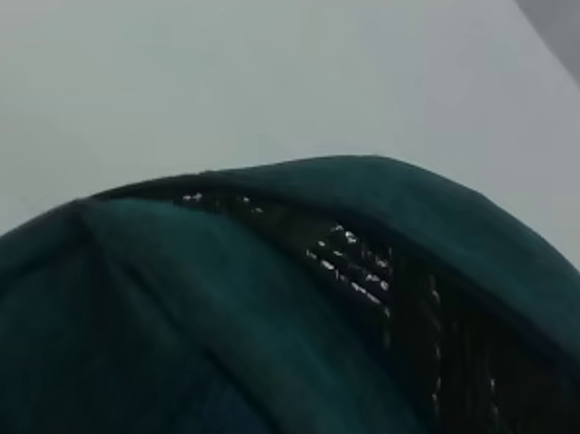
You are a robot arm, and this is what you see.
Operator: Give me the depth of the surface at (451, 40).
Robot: 772mm.
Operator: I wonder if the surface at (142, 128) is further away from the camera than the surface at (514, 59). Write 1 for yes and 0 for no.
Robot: 0
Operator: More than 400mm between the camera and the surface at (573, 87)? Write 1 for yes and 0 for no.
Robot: 1
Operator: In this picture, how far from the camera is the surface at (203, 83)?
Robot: 552mm.
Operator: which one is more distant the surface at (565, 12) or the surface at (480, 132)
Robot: The surface at (565, 12).
